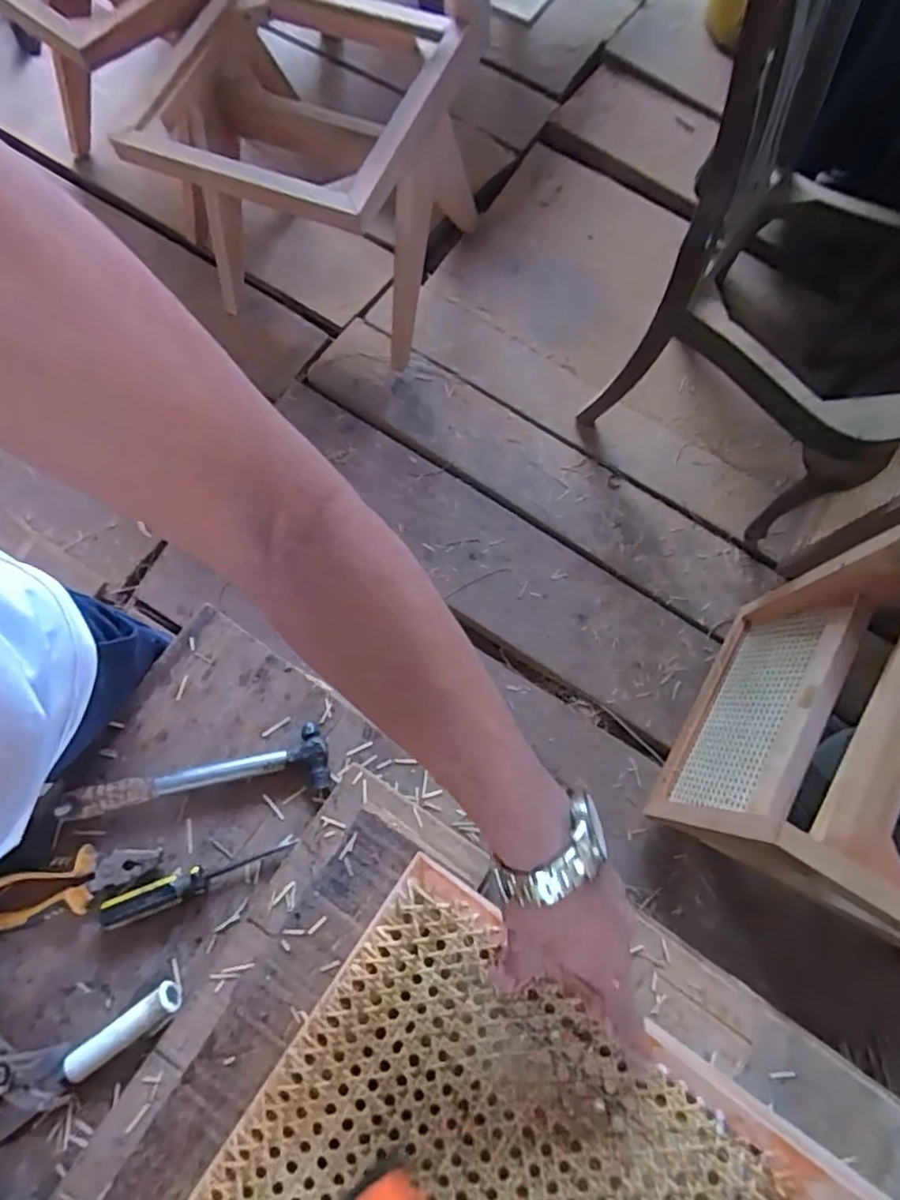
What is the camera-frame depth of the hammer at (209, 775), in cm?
54.7
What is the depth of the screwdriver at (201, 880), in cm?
52.8
